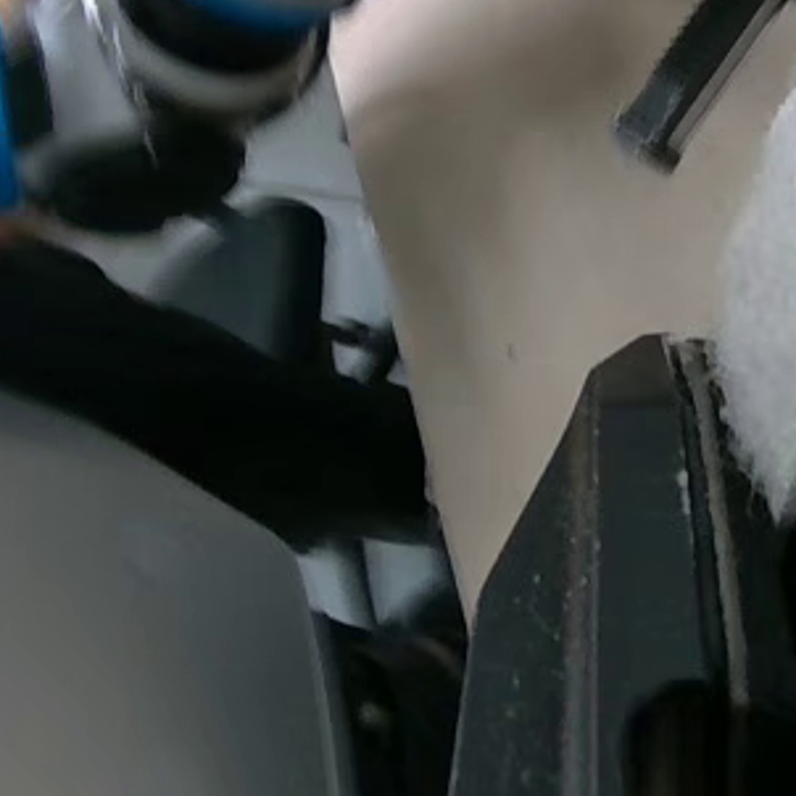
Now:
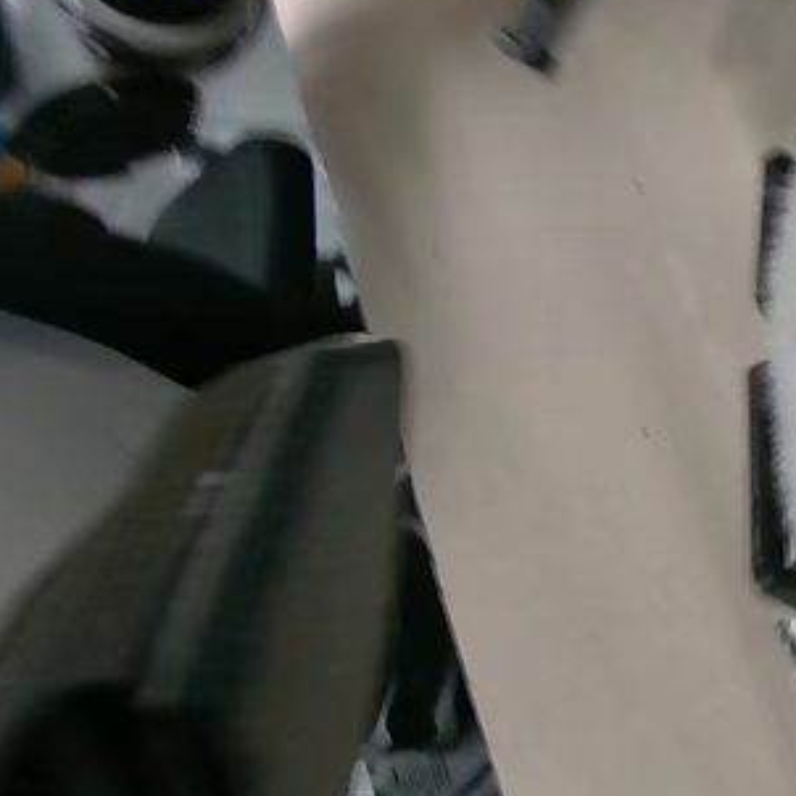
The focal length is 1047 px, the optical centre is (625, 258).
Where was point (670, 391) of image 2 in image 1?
out of view
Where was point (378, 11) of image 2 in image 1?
[456, 79]
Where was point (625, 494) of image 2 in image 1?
hidden
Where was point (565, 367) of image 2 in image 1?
hidden
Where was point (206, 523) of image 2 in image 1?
on the gripper
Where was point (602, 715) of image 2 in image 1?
out of view
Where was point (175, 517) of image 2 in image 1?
on the gripper
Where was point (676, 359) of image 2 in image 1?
out of view
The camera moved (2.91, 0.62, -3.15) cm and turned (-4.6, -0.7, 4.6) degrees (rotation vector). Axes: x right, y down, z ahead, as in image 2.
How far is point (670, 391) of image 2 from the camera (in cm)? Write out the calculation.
Same point in image 1: out of view, so can't triangulate
Estimated depth ≈ 22.5 cm
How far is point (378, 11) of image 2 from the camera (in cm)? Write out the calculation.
Same point in image 1: (456, 79)
Lens distortion: small
With the camera's turn undone = (456, 79) rotated by (4.6, 0.7, -4.6) degrees = (449, 6)
Shift in x = 449 − 378 = 71 px
Pixels from centre = 449 − 625 = -176 px
Depth = (focal length × move right − pixels from centre × move ahead) / shift = (1047 × 2.91 − (-176) × (-3.15)) / 71 = (3046.77 − 554.4) / 71 = 2492.37 / 71 = 35.1 cm
